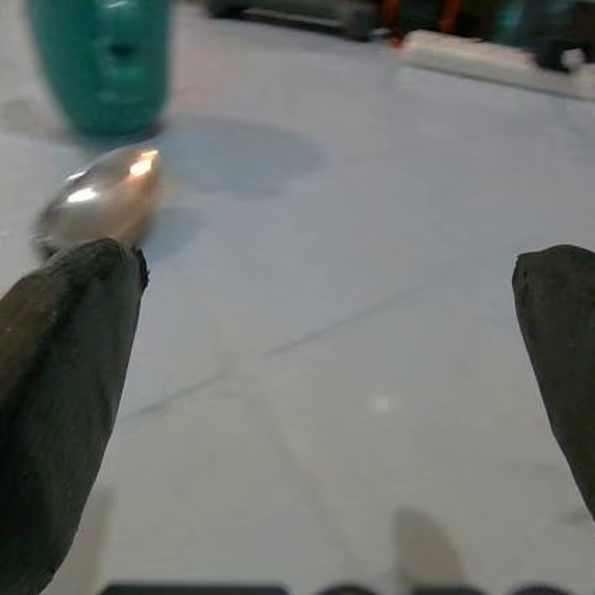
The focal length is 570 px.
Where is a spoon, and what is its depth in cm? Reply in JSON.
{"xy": [103, 194], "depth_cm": 20.6}
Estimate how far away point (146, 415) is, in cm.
14.7
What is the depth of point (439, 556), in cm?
12.6
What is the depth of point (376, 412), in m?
0.159
